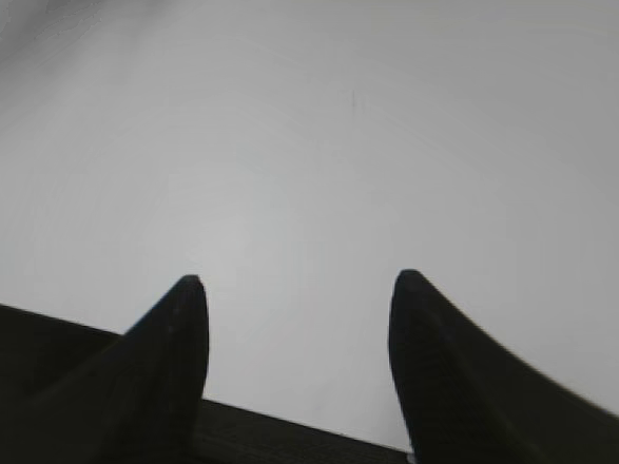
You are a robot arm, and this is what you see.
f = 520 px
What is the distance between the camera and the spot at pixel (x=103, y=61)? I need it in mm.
425 mm.
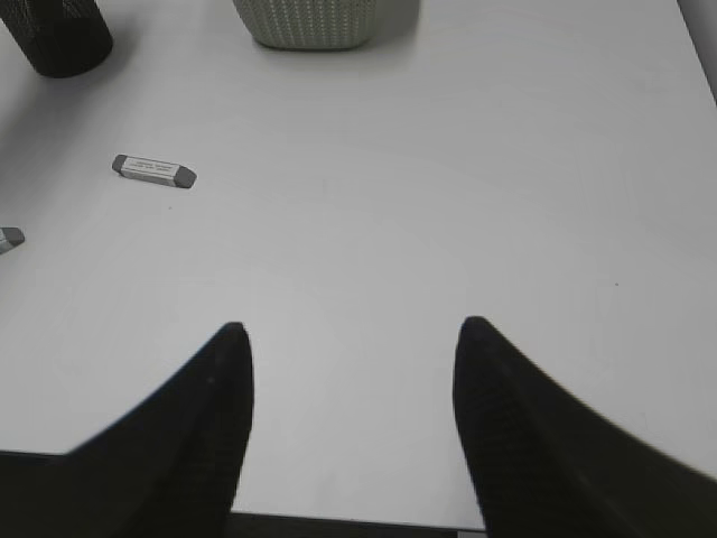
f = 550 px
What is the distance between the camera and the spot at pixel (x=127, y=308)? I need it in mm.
389 mm.
